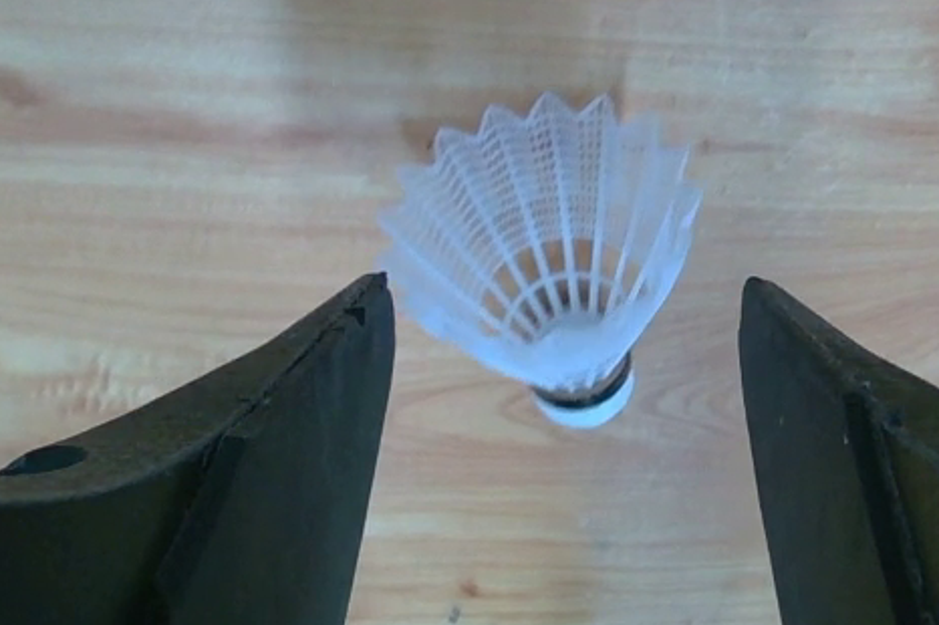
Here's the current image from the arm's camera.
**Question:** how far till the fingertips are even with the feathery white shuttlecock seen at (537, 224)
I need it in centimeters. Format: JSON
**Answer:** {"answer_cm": 4}

